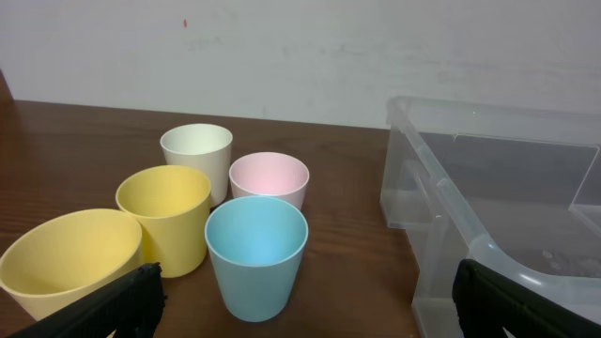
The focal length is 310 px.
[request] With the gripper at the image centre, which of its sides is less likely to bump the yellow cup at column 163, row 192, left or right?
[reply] Right.
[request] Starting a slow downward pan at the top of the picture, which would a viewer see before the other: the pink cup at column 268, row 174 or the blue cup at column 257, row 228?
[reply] The pink cup.
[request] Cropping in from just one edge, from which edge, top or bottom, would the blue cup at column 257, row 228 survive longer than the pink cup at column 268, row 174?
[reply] Top.
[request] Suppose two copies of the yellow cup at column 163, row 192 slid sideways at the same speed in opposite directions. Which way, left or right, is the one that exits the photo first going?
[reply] Left.
